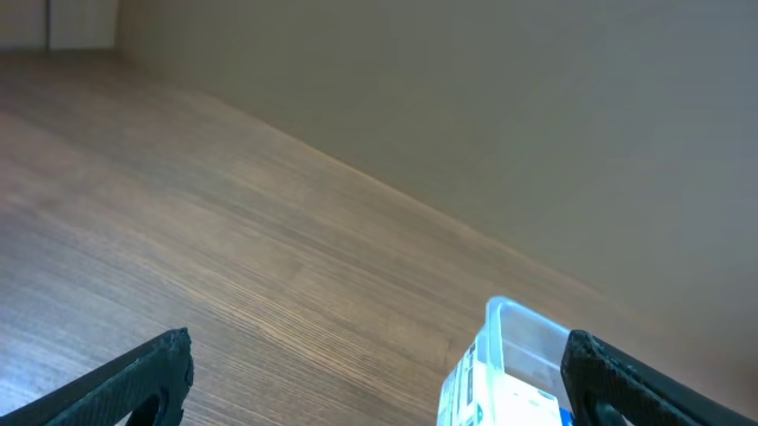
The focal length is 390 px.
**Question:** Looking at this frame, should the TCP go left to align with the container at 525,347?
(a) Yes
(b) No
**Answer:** b

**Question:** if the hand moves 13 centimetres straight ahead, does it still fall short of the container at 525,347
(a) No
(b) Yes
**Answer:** b

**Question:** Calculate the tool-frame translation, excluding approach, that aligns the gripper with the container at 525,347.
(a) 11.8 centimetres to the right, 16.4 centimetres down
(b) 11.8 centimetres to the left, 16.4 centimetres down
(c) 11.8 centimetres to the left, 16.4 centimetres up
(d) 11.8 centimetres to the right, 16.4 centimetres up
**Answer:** a

